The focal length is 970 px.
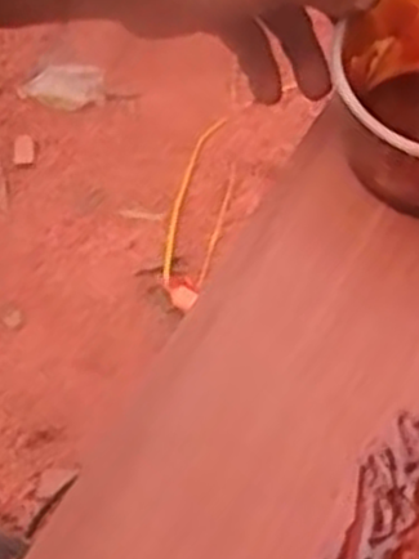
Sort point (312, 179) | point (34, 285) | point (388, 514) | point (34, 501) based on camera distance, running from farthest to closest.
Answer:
point (34, 285) → point (34, 501) → point (312, 179) → point (388, 514)

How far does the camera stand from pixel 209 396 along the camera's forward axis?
447 mm

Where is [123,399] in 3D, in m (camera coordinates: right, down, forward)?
(-0.128, 0.176, 1.434)

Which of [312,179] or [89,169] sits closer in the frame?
[312,179]

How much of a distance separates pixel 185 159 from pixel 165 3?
1193mm

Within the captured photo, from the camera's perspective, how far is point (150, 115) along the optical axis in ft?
5.401

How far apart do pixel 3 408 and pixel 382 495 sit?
1047mm

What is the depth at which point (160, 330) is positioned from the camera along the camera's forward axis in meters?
1.488

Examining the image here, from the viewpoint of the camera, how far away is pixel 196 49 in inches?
66.38

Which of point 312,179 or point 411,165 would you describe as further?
point 312,179

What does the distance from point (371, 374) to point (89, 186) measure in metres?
1.194

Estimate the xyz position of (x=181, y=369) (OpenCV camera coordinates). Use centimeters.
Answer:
(-1.4, 4.2, 45.7)

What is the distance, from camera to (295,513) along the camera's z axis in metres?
0.421

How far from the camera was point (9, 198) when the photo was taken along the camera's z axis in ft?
5.221

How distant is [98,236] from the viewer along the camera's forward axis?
1.556m

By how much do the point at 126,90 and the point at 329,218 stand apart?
4.059 ft

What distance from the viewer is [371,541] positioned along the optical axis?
418mm

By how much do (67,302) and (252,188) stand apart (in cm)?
35.9

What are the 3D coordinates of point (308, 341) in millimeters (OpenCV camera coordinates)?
(46, 29, 453)

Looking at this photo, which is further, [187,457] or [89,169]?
[89,169]

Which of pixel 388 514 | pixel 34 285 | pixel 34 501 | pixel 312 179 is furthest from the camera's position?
pixel 34 285

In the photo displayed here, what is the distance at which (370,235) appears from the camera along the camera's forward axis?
0.478 m

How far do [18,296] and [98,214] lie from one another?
0.187 m
